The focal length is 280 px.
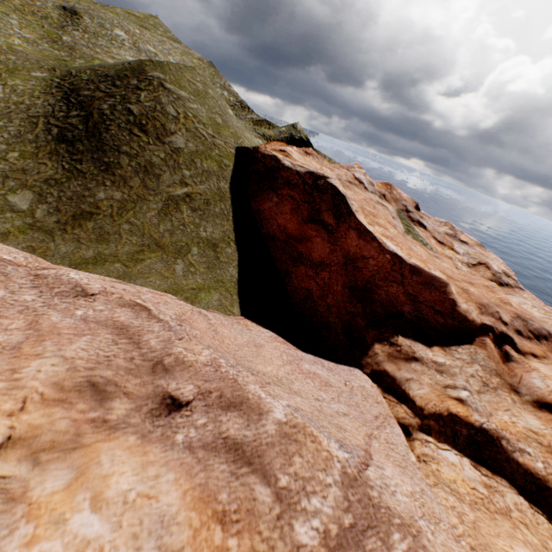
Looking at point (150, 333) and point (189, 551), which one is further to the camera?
point (150, 333)

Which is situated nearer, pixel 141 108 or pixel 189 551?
pixel 189 551

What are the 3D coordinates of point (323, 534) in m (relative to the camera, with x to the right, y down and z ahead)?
(1.46, 8.01, 8.55)

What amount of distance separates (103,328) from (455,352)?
76.4 ft

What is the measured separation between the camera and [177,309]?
52.2 ft

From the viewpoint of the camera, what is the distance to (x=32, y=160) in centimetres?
1791

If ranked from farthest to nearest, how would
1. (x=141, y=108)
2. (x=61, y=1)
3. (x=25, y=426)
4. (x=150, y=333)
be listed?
(x=61, y=1), (x=141, y=108), (x=150, y=333), (x=25, y=426)

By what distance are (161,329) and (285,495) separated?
852 cm

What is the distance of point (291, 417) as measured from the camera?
11.0m

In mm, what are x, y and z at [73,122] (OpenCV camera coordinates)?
(-14462, -11008, 19734)

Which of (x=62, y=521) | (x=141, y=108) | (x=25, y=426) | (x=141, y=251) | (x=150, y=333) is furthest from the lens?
(x=141, y=108)

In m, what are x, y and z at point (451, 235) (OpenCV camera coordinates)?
(23.35, -5.45, 36.72)

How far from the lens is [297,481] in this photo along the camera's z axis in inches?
371

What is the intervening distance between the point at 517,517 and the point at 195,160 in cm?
2916

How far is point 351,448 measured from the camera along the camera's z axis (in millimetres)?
10953

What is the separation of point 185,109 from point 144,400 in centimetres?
2262

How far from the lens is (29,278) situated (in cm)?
1281

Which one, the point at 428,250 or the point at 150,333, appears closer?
the point at 150,333

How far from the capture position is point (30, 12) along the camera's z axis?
120ft

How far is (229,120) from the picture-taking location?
88.1ft

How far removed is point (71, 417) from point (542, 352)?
32.7m

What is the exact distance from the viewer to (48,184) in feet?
56.8

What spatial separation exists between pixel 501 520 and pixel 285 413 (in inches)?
483
